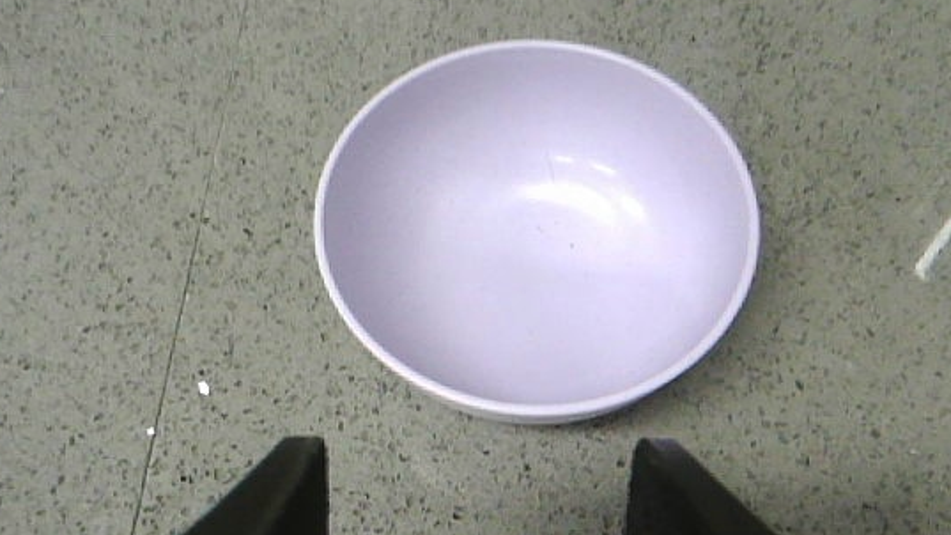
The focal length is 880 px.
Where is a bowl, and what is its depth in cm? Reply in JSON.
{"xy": [537, 213], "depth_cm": 31.7}
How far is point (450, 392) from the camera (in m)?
0.236
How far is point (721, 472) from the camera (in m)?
0.283
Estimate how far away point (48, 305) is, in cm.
32.1
